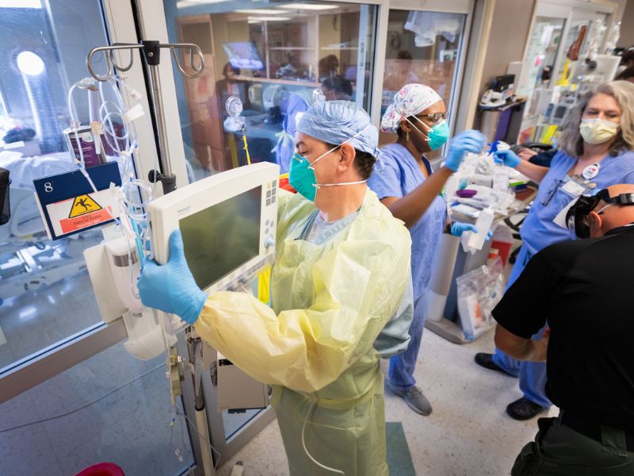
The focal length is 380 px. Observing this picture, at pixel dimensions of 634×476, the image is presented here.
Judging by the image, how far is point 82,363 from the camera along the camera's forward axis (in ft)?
5.02

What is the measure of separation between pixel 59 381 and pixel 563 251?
1808 millimetres

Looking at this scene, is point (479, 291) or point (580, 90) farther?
point (580, 90)

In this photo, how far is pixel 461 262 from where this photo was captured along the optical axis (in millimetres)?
2562

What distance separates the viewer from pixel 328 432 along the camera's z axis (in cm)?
115

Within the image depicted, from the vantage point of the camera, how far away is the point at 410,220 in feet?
5.11

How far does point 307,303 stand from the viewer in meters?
1.04

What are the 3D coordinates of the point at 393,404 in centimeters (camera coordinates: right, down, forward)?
(43, 95, 218)

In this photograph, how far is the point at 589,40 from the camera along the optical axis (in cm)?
469

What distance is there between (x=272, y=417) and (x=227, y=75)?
1700 millimetres

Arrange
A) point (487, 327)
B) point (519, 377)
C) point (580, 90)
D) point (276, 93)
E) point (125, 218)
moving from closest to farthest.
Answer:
point (125, 218)
point (276, 93)
point (519, 377)
point (487, 327)
point (580, 90)

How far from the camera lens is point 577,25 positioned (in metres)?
4.45

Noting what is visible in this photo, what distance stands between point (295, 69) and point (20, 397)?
1818 mm

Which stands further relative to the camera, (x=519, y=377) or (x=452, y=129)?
(x=452, y=129)

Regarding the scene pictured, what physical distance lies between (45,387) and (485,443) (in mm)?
2021

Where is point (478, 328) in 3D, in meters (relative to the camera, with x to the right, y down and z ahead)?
(1.10, 0.62, 2.63)

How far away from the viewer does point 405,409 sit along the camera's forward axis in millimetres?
2156

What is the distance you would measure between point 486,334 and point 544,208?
3.78ft

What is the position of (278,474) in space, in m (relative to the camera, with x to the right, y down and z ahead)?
(-0.18, 1.11, 1.81)

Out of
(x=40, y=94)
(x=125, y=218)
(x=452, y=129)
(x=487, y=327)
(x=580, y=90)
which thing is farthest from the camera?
(x=580, y=90)

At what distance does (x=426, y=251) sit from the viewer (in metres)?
1.78

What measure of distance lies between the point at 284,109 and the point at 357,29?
670 mm
